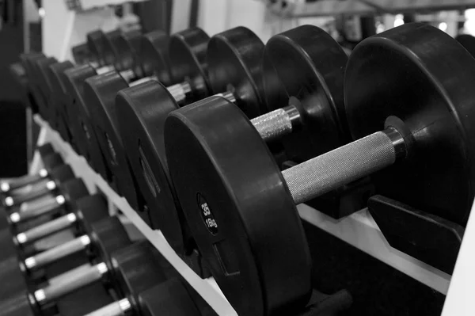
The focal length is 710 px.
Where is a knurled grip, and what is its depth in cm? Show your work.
Location: (340, 166)
Endpoints: (289, 188), (393, 145)
Size in the image = √((393 − 289)² + (188 − 145)²) = 113 px
Real size ≈ 9.4 cm
Depth = focal length × real size / size in the image = 710 × 9.4 / 113 = 59.1 cm
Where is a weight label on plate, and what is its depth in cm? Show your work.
Location: (207, 215)
Endpoints: (198, 193), (214, 234)
Size in the image = √((214 − 198)² + (234 − 193)²) = 44 px
Real size ≈ 3.6 cm
Depth = focal length × real size / size in the image = 710 × 3.6 / 44 = 58.1 cm
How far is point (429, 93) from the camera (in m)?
0.555
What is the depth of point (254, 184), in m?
0.522
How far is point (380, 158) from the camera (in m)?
0.597
